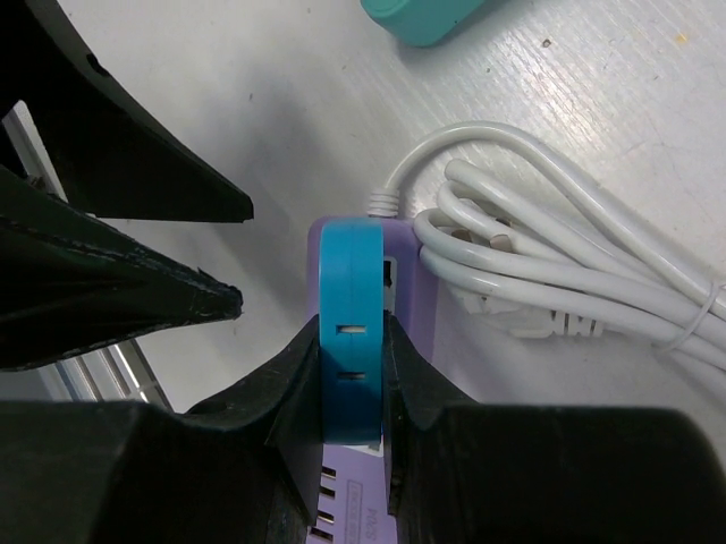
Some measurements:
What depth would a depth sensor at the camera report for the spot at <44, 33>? approximately 144 mm
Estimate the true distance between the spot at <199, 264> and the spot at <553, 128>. approximately 196 mm
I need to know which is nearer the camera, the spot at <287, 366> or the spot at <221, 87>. the spot at <287, 366>
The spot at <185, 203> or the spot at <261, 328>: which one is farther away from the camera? the spot at <261, 328>
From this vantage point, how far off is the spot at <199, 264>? approximately 255 mm
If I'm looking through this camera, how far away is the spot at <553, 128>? approximately 169 mm
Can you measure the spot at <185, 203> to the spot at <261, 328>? approximately 78 mm
